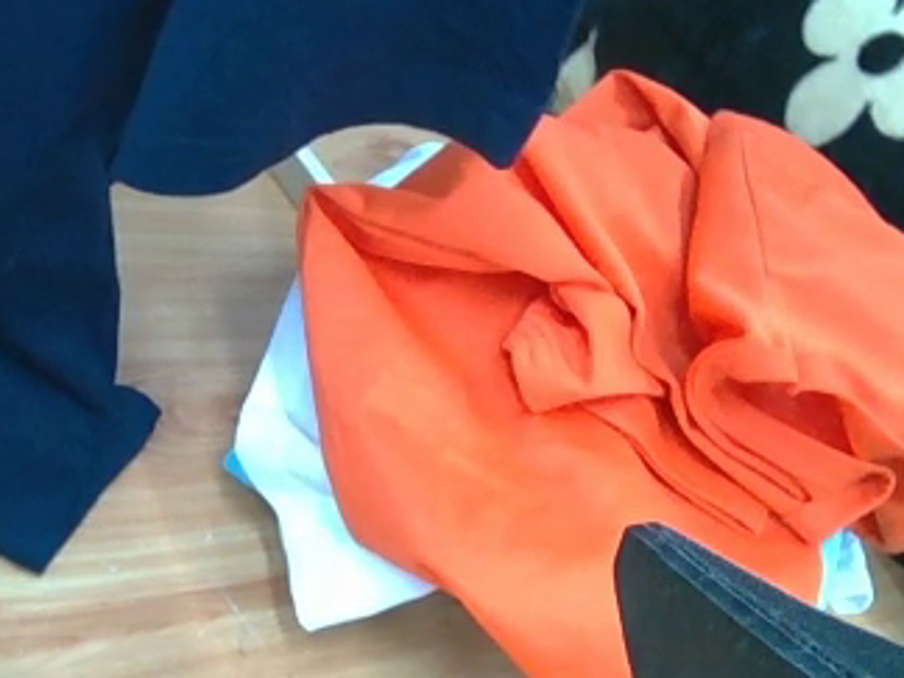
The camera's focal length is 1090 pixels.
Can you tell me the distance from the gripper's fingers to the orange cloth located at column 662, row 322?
Around 31.2 centimetres.

